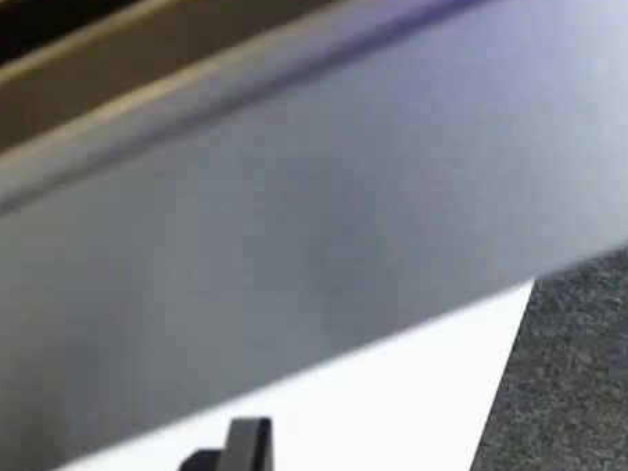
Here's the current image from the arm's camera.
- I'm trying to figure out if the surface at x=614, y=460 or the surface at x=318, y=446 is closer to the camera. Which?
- the surface at x=318, y=446
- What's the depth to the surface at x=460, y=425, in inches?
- 15.4 inches
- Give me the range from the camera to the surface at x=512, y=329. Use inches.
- 14.7 inches
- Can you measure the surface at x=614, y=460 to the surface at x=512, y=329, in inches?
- 52.3 inches
